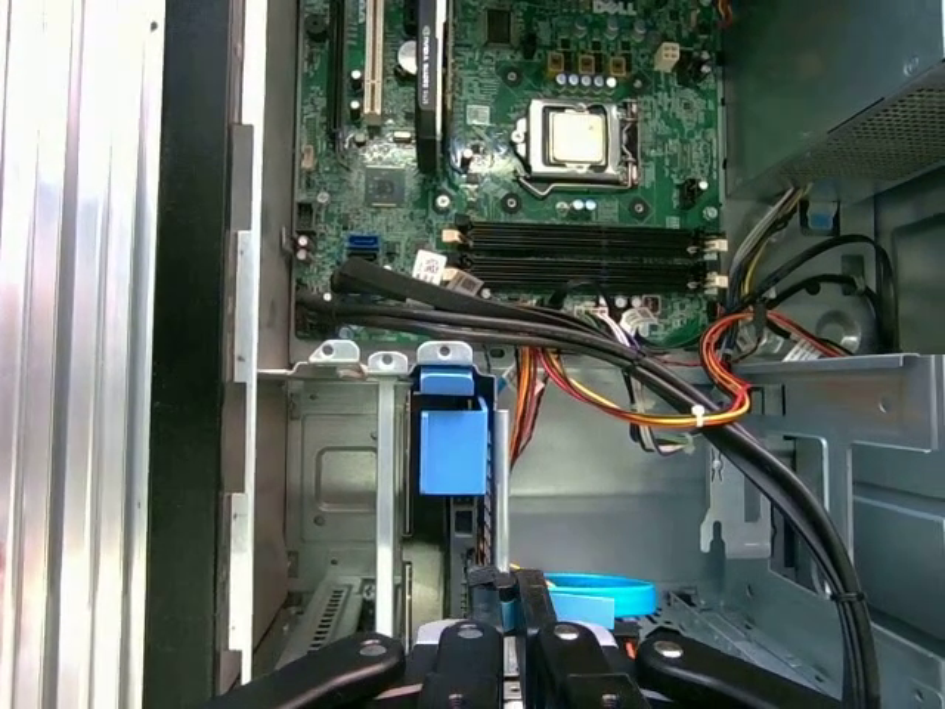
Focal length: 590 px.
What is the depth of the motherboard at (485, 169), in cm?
34.1
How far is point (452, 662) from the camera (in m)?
0.098
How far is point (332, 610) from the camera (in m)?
0.278
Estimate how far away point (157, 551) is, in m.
0.157
